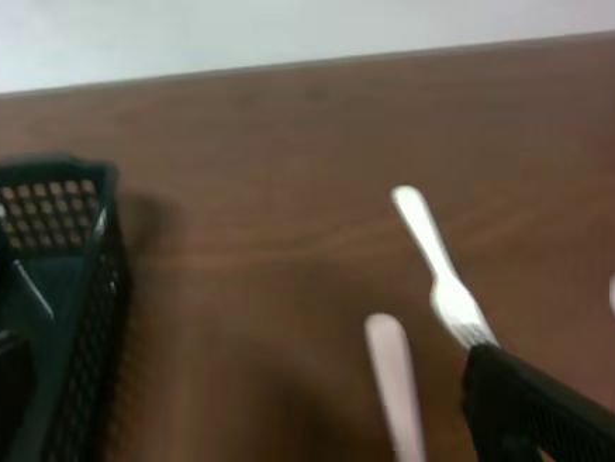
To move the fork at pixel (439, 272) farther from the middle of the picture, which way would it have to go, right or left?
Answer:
Right
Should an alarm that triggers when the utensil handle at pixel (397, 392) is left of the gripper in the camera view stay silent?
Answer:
Yes
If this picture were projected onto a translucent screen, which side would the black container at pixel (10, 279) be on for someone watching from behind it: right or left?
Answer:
Right
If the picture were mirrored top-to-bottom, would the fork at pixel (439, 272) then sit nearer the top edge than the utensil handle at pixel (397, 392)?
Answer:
No
